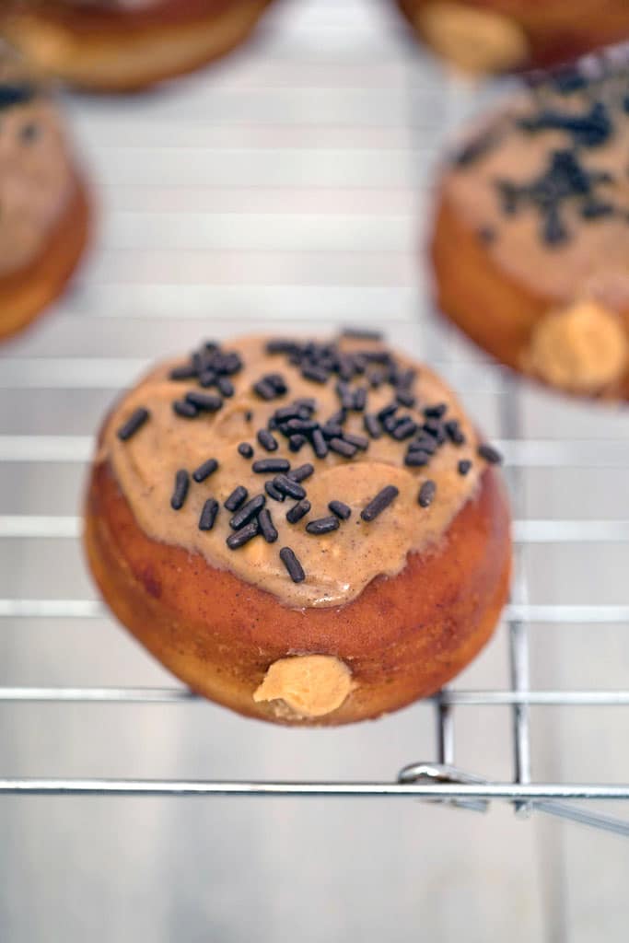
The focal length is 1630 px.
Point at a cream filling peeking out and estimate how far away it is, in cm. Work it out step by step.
Position in the image: (307, 683)
Edge pixels: (258, 688), (352, 682)
Span in pixels = √((352 − 258)² + (688 − 682)²) = 94 px
Actual span ≈ 1.8 cm
Distance = focal length × actual span ÷ span in pixels = 1630 × 1.8 ÷ 94 = 31.2 cm
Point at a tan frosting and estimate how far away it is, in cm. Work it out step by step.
Position in the image: (328, 482)
Edge pixels: (102, 448), (456, 513)
Span in pixels = √((456 − 102)² + (513 − 448)²) = 360 px
Actual span ≈ 7.1 cm
Distance = focal length × actual span ÷ span in pixels = 1630 × 7.1 ÷ 360 = 32.1 cm
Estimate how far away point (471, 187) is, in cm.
39.1
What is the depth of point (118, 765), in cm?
39.6
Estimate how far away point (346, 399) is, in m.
0.33
